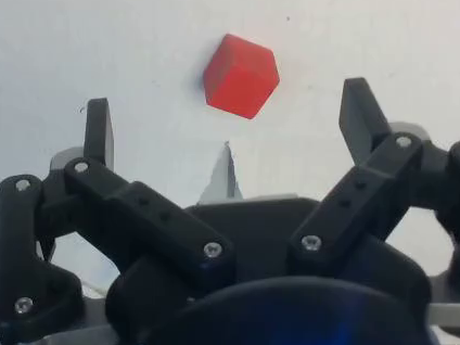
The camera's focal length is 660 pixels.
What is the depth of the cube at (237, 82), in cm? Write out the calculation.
Physical size: about 6.5 cm
Edge pixels: (227, 110), (253, 44)
Size in pixels = sqrt((253 - 227)^2 + (110 - 44)^2) = 71 px
Depth = focal length * physical size / size in pixels = 660 * 6.5 / 71 = 60.4 cm
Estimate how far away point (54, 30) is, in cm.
60.3
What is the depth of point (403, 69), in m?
0.636
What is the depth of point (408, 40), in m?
0.612
